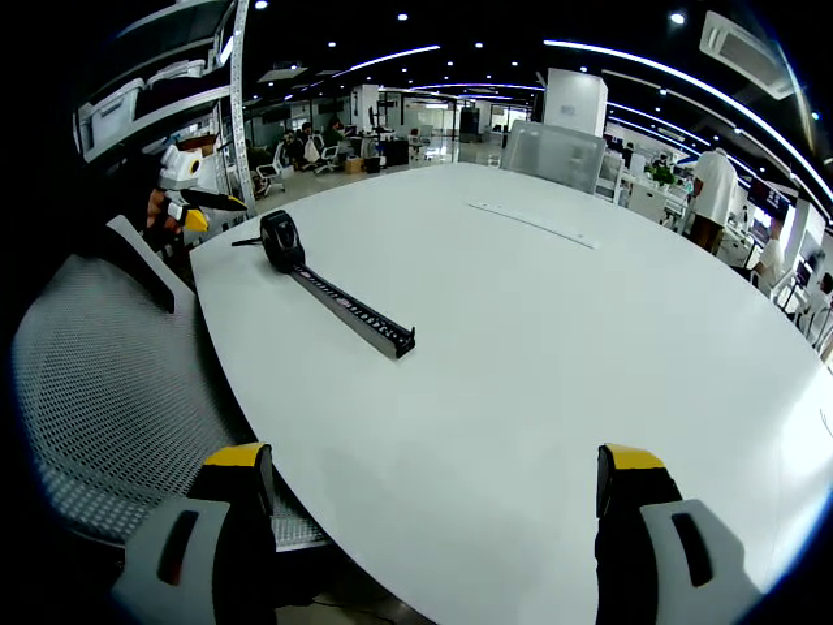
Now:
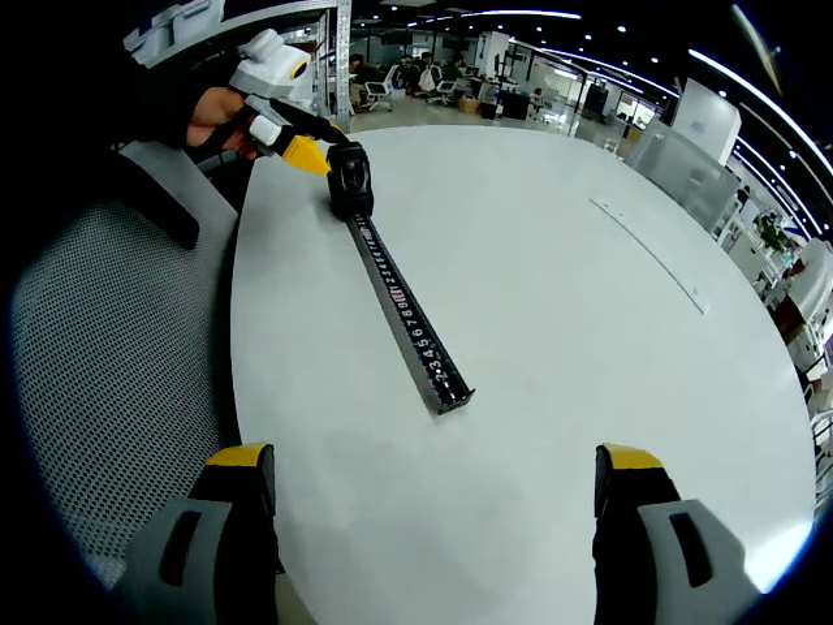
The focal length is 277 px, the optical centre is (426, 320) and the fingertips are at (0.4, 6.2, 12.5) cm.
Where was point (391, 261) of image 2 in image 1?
[330, 284]
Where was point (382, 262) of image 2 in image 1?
[324, 287]
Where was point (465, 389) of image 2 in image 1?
[408, 334]
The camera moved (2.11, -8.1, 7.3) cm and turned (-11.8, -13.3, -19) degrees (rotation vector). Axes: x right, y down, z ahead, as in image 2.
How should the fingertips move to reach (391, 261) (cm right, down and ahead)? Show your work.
Match in image 1: (330, 284)
Lens distortion: small
Corrected for the turn = (330, 284) rotated by (11.8, 13.3, 19) degrees = (420, 208)
Disparity in y = 208 - 261 = -53 px
Pixels from centre = 208 - 320 = -112 px
Depth = (focal length * move down - pixels from centre * move ahead) / disparity = (277 * (-8.1) - (-112) * 7.3) / (-53) = (-2243.7 - (-817.6)) / (-53) = -1426.1 / (-53) = 26.9 cm
Right of the camera: about -3.5 cm
Down from the camera: about -5.9 cm
From the fingertips = (right, down, depth) - fingertips = (-3.5, -5.9, 26.9) - (0.4, 6.2, 12.5) = (-3.9, -12.1, 14.4) cm
Is that point where the fingertips would close? no
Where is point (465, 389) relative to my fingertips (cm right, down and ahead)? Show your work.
Match in image 1: (408, 334)
Lens distortion: small
Corrected for the turn = (408, 334) rotated by (11.8, 13.3, 19) degrees = (478, 281)
Disparity in y = 281 - 389 = -108 px
Pixels from centre = 281 - 320 = -39 px
Depth = (focal length * move down - pixels from centre * move ahead) / disparity = (277 * (-8.1) - (-39) * 7.3) / (-108) = (-2243.7 - (-284.7)) / (-108) = -1959 / (-108) = 18.1 cm
Right of the camera: about 2.6 cm
Down from the camera: about 4.7 cm
From the fingertips = (right, down, depth) - fingertips = (2.6, 4.7, 18.1) - (0.4, 6.2, 12.5) = (2.2, -1.5, 5.6) cm
Is that point where the fingertips would close? no
